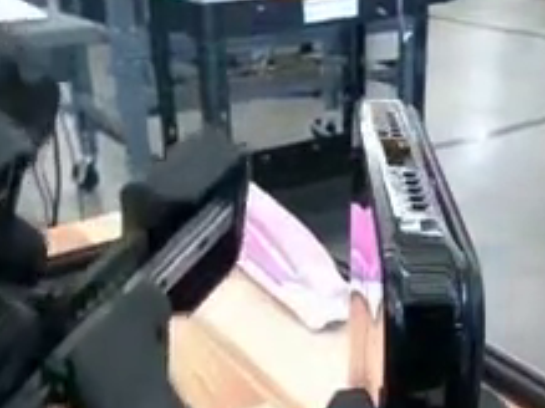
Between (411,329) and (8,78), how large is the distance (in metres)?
0.12

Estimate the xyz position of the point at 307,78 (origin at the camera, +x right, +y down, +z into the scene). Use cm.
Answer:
(16.1, -54.8, 368.6)

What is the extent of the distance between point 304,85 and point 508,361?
3182 mm

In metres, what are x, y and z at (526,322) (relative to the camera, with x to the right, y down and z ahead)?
(0.732, 0.339, 2.282)

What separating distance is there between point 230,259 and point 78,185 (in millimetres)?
3289

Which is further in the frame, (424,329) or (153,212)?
(153,212)

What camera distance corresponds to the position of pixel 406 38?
9.517 ft

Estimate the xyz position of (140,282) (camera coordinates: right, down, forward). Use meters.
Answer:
(-0.033, 0.020, 0.209)

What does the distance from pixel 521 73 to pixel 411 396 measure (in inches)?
200.79

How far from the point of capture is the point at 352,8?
107.73 inches

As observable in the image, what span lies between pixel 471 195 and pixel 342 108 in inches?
25.18

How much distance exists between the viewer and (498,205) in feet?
10.24

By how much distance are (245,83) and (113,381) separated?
3543 millimetres

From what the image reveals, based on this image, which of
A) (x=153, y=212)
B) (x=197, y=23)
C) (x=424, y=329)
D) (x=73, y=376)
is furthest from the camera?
(x=197, y=23)

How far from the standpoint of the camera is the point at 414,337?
0.08 meters

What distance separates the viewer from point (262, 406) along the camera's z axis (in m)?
0.58

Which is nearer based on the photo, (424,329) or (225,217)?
(424,329)

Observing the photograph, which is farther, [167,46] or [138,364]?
[167,46]

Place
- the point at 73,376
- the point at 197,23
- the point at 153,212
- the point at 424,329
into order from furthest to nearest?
the point at 197,23 → the point at 153,212 → the point at 73,376 → the point at 424,329

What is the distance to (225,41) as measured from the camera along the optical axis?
257.6 cm

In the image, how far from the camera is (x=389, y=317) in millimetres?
85

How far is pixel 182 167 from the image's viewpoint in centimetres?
22.9

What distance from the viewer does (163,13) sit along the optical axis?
277.8 cm
